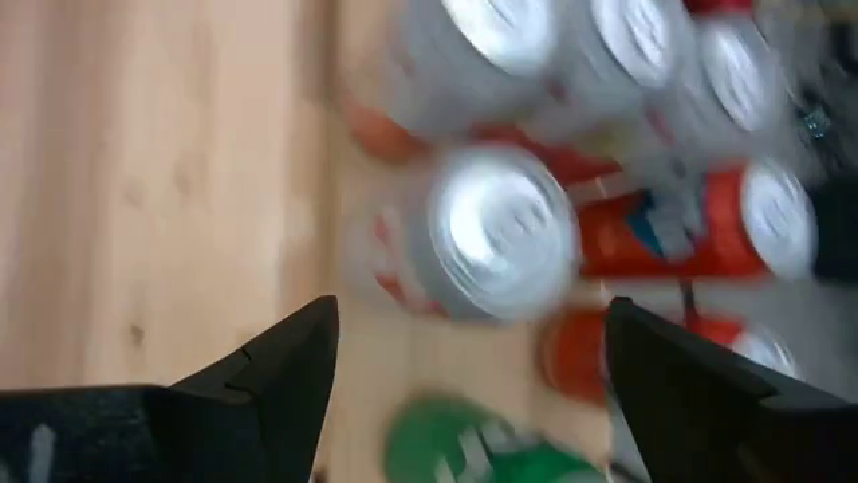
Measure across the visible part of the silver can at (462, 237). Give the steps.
Actual size ≈ 5.8 cm
Edge pixels: (456, 318), (470, 147)
Size in pixels = √((470 − 456)² + (318 − 147)²) = 172 px
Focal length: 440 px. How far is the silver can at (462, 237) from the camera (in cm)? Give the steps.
Distance from the camera = focal length × actual size ÷ size in pixels = 440 × 5.8 ÷ 172 = 14.8 cm
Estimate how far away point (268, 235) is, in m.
0.270
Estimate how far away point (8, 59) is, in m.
0.225
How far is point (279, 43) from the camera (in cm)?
28.4
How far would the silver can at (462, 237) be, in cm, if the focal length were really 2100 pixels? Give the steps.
Distance from the camera = focal length × actual size ÷ size in pixels = 2100 × 5.8 ÷ 172 = 70.8 cm
